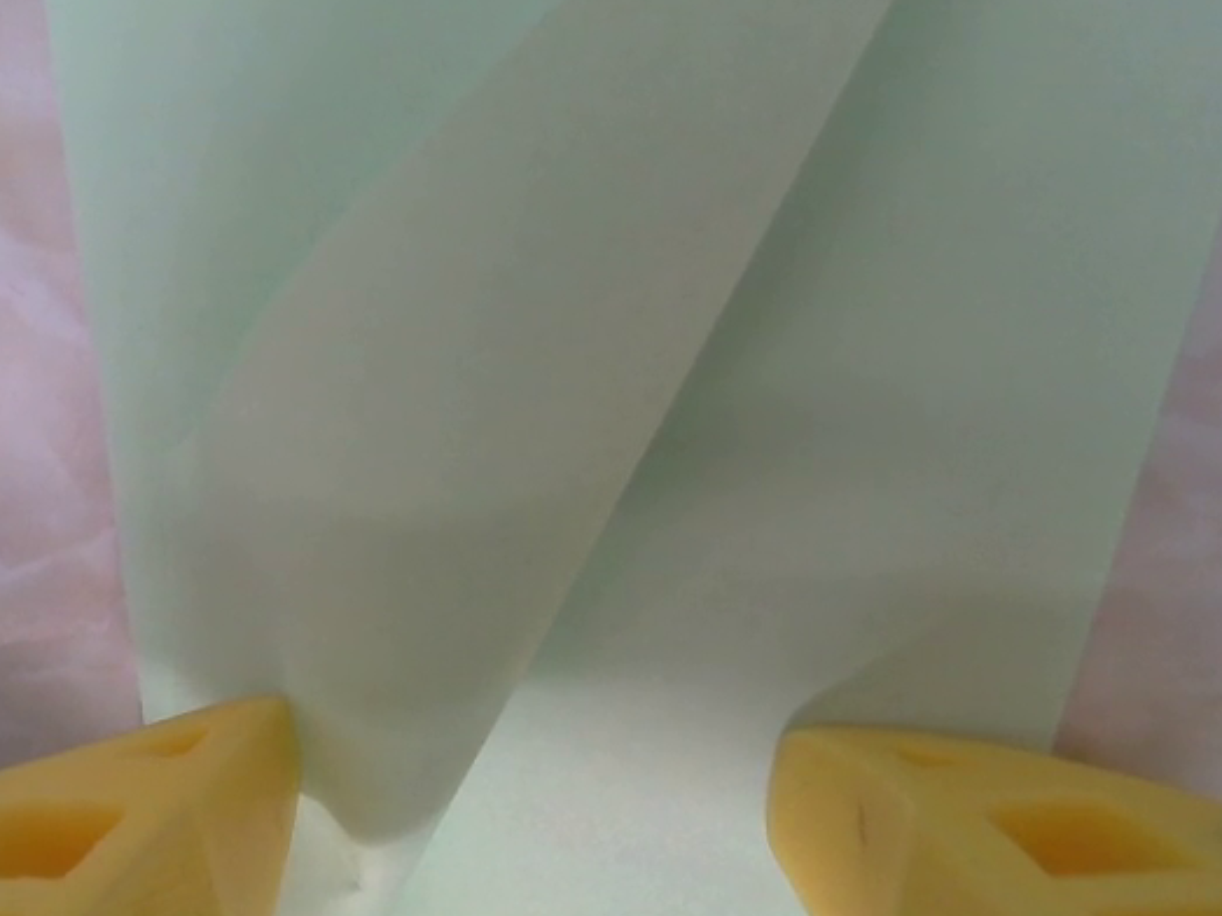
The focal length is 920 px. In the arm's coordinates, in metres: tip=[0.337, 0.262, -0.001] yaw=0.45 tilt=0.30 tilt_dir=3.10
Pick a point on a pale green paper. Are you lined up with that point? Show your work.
Pale green paper: pixel (865, 524)
Where the gripper would land: (558, 740)
Offset right in the image: about 0.026 m
Offset up in the image: about 0.032 m
Image right, in the arm's axes = (cos(yaw), sin(yaw)) = (cos(0.45), sin(0.45)) = (0.900, 0.435)
Image up, in the arm's axes = (-sin(yaw), cos(yaw)) = (-0.435, 0.900)
Move = offset right * image right + offset up * image up = 0.026 * (0.900, 0.435) + 0.032 * (-0.435, 0.900) = (0.009, 0.040) m
Goal = tip + move = (0.337, 0.262) + (0.009, 0.040) = (0.346, 0.302) m
Distance to move = sqrt(0.009^2 + 0.040^2) = 0.041 m
Lined up (within 0.02 m)? 0.041 >= 0.02, so no
